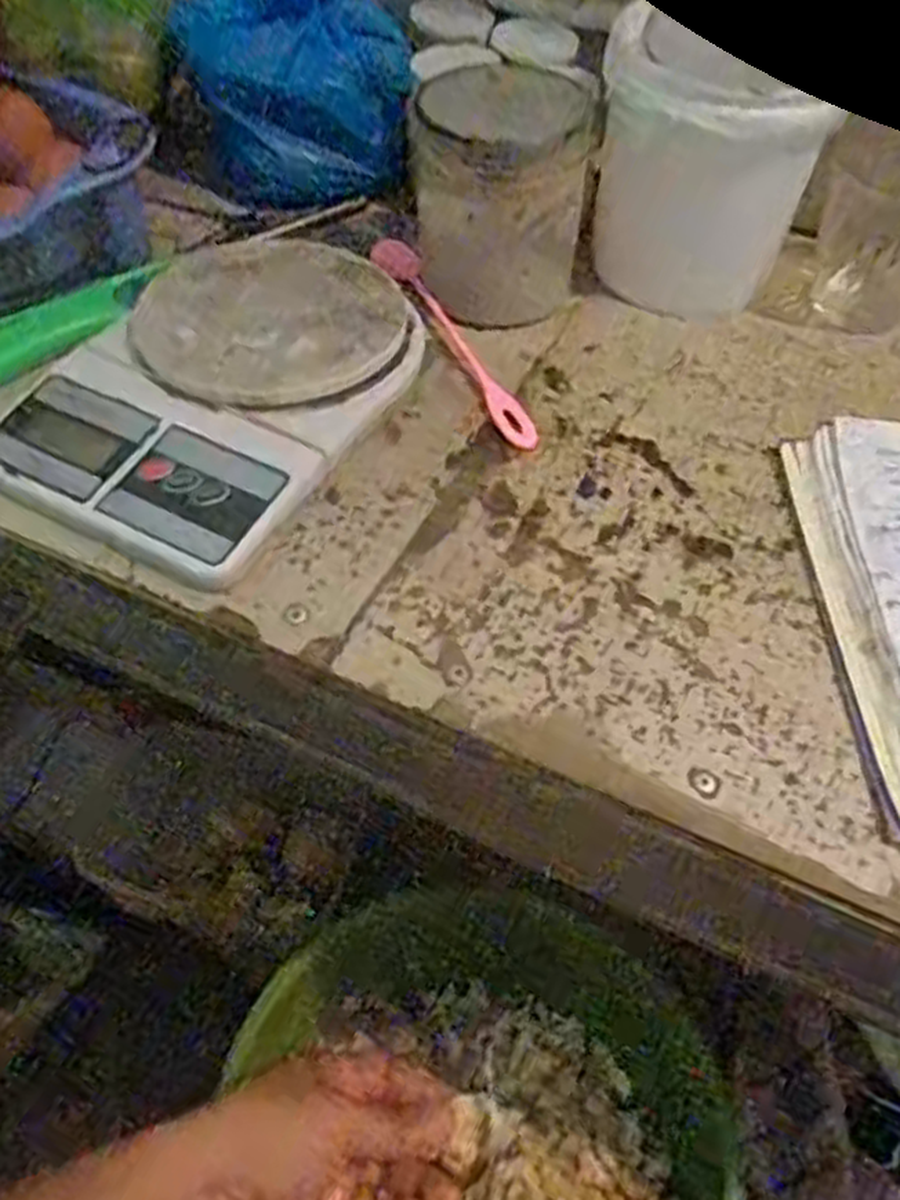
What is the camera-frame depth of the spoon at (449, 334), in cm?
49.5
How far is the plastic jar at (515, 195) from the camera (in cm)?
49.6
